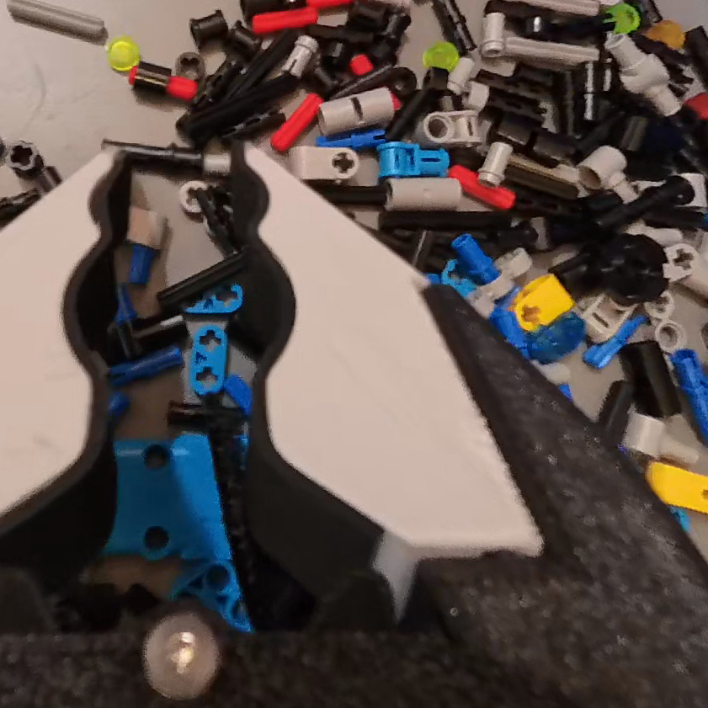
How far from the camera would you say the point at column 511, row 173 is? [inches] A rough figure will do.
7 in

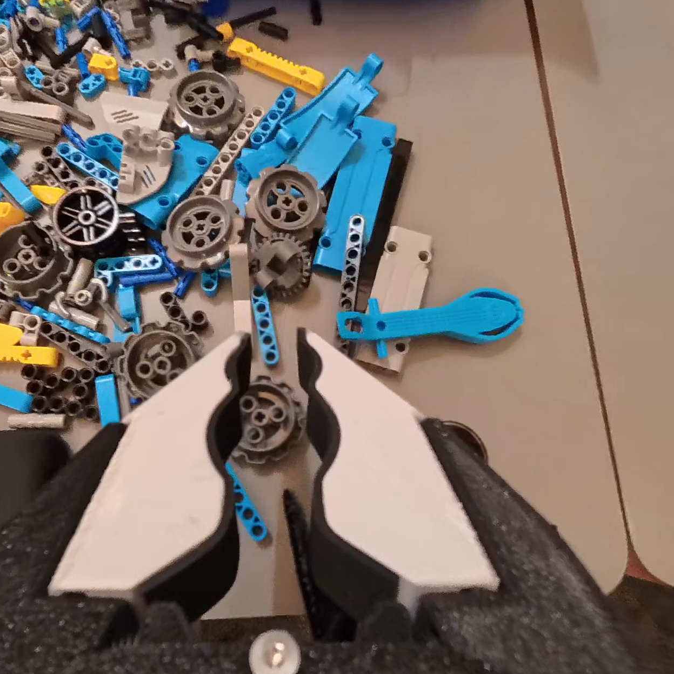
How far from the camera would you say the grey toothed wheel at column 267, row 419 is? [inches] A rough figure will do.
7 in

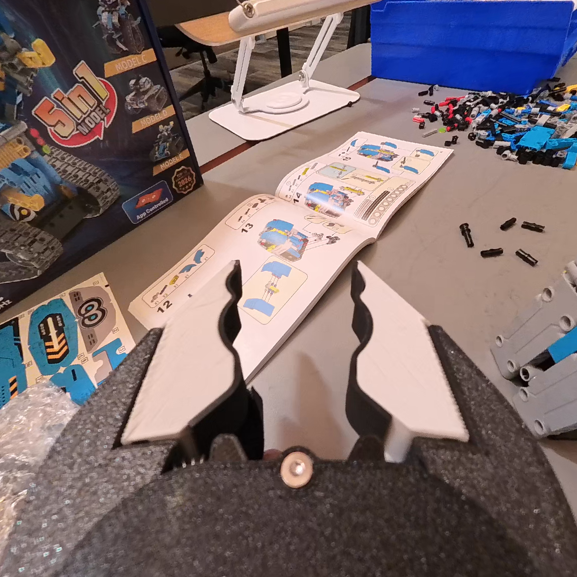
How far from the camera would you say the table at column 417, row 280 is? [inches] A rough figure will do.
9 in

